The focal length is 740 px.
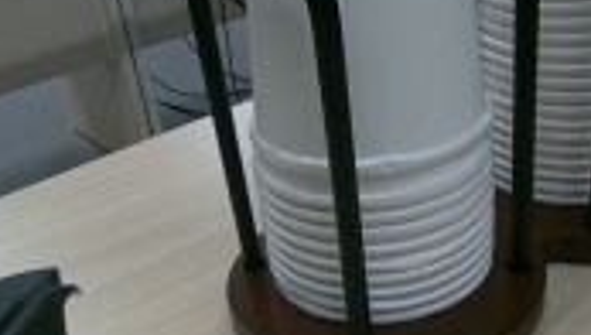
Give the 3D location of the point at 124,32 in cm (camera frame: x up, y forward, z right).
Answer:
(27.8, 159.9, -35.7)

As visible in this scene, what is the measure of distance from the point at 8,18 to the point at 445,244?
1.43 m

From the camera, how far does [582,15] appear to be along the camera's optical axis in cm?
23.8

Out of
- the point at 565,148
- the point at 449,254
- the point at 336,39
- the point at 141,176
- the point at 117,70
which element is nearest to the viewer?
the point at 336,39

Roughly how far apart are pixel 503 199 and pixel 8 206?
227 mm

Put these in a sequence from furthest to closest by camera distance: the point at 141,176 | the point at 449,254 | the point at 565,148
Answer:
1. the point at 141,176
2. the point at 565,148
3. the point at 449,254

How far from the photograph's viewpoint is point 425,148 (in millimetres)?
201

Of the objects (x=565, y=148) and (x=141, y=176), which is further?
(x=141, y=176)

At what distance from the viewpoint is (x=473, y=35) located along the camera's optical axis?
0.21 metres

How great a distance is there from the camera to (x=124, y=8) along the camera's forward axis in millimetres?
1584

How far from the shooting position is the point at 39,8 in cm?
150.4

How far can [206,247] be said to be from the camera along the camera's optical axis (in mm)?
296

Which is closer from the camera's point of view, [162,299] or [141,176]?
[162,299]

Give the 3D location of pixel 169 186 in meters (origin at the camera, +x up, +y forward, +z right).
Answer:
(-0.010, 0.353, -0.059)

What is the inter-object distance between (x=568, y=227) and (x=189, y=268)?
5.50 inches

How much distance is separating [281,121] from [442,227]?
0.05m

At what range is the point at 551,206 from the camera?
0.27 m

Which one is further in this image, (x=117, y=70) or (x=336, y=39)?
(x=117, y=70)

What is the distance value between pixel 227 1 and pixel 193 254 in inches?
57.19

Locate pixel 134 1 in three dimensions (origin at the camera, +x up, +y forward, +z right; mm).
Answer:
(343, 1613, -337)

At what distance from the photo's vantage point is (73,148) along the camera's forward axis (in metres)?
1.92

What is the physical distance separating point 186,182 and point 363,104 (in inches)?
6.88

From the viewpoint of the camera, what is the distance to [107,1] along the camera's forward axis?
1.57 metres
